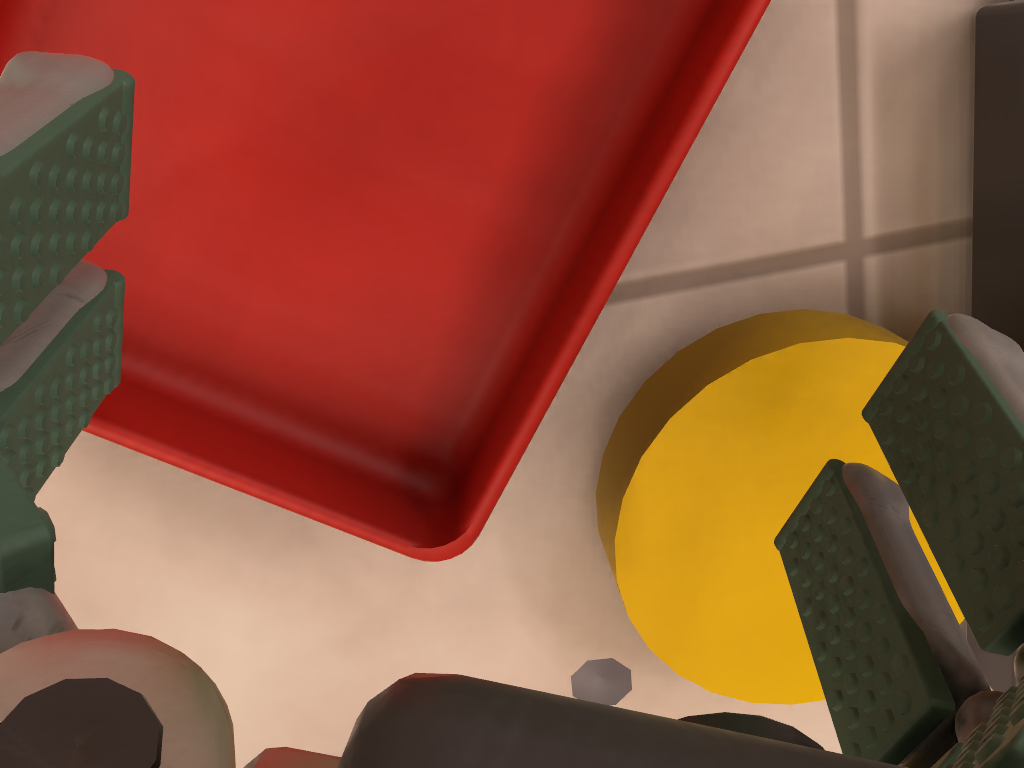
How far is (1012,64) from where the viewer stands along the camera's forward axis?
0.170 meters

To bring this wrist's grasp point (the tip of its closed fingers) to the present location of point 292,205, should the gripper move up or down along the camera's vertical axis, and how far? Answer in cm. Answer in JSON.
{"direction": "up", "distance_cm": 2.9}

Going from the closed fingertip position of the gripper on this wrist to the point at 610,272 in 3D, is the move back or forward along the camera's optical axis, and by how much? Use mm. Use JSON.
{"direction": "forward", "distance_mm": 26}

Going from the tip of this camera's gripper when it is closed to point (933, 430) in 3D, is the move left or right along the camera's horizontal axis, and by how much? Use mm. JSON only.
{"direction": "right", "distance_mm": 58}

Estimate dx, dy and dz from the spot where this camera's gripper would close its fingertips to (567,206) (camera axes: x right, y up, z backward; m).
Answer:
(0.012, 0.030, -0.045)

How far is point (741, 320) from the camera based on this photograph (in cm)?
19.7

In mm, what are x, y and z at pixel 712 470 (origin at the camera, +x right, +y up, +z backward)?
(41, -18, -184)

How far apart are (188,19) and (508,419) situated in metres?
0.095

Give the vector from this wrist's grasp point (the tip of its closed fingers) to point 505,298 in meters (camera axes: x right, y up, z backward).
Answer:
(-0.001, 0.012, -0.050)

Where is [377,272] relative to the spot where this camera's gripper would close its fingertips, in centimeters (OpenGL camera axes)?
(-2.7, 1.7, -4.6)

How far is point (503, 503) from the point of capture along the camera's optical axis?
8.15 inches

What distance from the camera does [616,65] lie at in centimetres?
17.3

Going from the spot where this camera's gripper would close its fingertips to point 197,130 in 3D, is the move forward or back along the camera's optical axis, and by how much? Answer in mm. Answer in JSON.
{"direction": "forward", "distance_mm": 34}

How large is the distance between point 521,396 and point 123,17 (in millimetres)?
101

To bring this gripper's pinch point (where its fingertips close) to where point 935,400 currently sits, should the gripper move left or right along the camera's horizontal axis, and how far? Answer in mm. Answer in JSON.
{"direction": "right", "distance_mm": 59}

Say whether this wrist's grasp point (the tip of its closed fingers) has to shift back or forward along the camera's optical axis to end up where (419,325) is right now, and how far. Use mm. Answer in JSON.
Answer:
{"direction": "forward", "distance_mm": 51}

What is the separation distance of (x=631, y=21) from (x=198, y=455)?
0.379 feet

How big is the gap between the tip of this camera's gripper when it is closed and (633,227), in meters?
0.039

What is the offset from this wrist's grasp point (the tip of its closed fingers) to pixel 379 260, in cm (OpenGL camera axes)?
(-2.6, 1.9, -4.5)

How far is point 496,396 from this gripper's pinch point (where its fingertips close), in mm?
56
